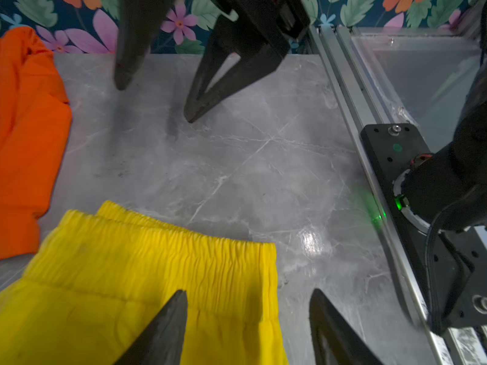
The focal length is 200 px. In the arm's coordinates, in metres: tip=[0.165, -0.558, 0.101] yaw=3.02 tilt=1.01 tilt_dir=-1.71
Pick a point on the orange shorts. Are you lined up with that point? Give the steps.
Orange shorts: pixel (10, 142)
Where the gripper would land, going straight down: (245, 306)
Error right in the image ≈ -0.225 m
Error up in the image ≈ 0.131 m
Image right, in the arm's axes = (cos(yaw), sin(yaw)) = (cos(3.02), sin(3.02)) = (-0.993, 0.121)
Image up, in the arm's axes = (-sin(yaw), cos(yaw)) = (-0.121, -0.993)
Move = error right · image right + error up · image up = -0.225 · (-0.993, 0.121) + 0.131 · (-0.121, -0.993) = (0.208, -0.157) m
New position = tip + move = (0.165, -0.558) + (0.208, -0.157) = (0.373, -0.715) m
Distance to move = √(0.208² + (-0.157)²) = 0.261 m
Lined up (within 0.02 m)? 0.261 ≥ 0.02, so no
